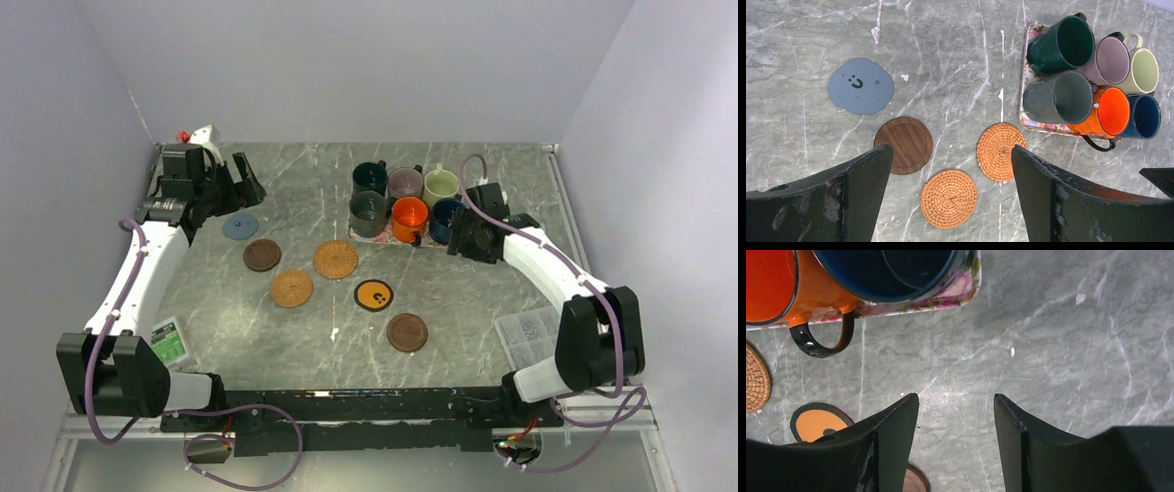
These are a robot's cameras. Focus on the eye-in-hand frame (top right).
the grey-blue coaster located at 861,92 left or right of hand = left
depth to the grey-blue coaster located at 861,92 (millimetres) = 324
